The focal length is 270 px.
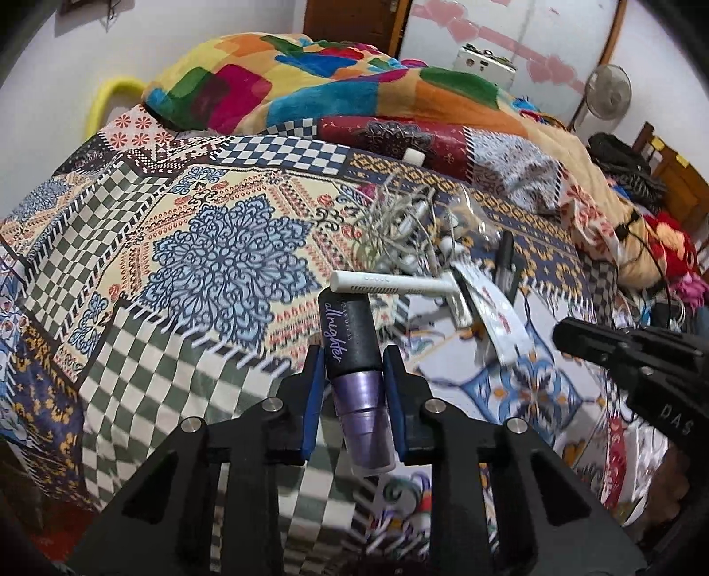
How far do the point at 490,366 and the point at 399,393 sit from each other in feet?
0.34

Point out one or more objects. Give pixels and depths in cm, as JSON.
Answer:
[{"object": "black-and-purple bottle", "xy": [355, 368], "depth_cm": 10.7}, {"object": "patterned bedsheet", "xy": [133, 275], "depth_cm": 15.5}]

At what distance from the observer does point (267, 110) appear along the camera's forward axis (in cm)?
35.0

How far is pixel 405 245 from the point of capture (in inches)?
7.84

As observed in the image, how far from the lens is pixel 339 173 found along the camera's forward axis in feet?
0.80

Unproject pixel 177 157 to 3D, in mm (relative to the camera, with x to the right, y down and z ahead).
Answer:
(-214, -154, 249)

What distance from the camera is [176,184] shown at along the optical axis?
8.57 inches

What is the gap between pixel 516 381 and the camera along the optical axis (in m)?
0.15

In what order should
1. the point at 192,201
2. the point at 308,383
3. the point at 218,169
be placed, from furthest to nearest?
the point at 218,169 → the point at 192,201 → the point at 308,383

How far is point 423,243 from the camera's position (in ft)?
0.67

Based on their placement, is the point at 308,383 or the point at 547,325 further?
the point at 547,325

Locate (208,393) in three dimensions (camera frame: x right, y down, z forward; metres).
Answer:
(-0.079, 0.058, 0.123)

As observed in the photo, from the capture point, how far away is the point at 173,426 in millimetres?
108

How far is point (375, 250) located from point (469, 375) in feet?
0.35

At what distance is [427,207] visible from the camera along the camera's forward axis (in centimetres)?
22.6

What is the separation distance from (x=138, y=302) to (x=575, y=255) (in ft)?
1.38

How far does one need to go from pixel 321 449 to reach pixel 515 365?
13.5 cm
